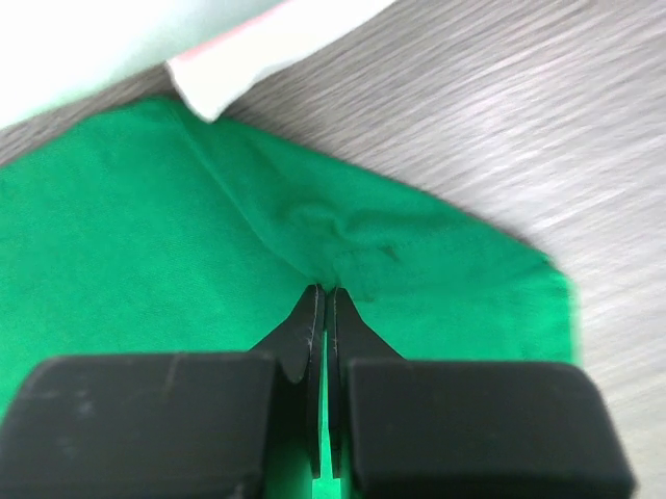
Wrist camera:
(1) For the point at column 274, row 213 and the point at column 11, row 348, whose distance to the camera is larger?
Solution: Looks like the point at column 11, row 348.
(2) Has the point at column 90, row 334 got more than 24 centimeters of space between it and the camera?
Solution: No
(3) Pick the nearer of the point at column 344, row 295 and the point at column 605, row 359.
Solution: The point at column 344, row 295 is nearer.
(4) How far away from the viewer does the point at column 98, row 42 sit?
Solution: It's 8 centimeters away.
